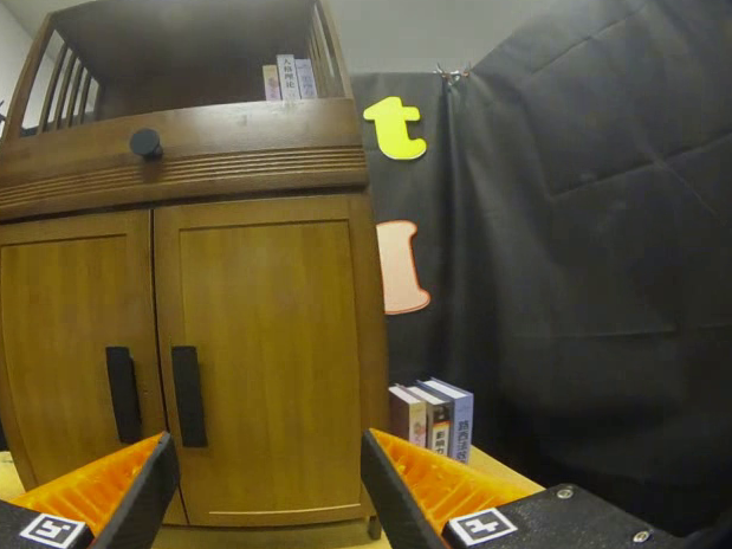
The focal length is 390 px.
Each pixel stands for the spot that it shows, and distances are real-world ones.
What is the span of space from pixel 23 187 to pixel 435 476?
603 millimetres

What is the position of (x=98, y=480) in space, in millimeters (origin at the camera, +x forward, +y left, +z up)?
(86, 83, -82)

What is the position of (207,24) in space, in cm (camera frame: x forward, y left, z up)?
(64.5, 32.1, 66.9)

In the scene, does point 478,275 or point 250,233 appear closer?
point 250,233

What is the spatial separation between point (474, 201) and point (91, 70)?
3.930 feet

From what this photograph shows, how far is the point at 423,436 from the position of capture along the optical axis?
599 millimetres

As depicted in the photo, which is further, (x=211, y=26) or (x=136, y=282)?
(x=211, y=26)

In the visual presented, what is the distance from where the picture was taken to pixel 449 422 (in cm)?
58.2

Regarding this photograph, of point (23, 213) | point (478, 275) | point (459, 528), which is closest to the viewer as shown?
point (459, 528)

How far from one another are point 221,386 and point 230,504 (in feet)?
0.718

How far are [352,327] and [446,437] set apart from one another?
31.3cm

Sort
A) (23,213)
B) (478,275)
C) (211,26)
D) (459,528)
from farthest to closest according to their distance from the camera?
(478,275) → (211,26) → (23,213) → (459,528)

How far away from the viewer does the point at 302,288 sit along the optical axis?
0.450m

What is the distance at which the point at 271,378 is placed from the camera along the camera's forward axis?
43.4 centimetres

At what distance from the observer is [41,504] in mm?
59

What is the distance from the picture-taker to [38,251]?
0.364 metres

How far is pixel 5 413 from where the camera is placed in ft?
1.060

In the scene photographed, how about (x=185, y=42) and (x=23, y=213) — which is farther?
(x=185, y=42)

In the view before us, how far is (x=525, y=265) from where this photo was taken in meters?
0.911

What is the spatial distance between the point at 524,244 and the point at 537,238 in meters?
0.045

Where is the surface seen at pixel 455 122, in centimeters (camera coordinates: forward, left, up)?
(118.6, -33.5, 57.3)

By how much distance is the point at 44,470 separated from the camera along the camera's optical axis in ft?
1.099

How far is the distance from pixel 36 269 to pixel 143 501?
1.519 feet
